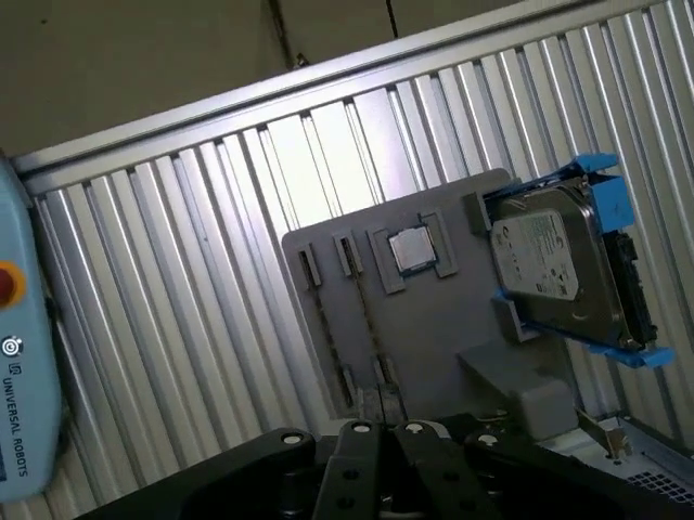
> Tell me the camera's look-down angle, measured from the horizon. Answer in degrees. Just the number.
88
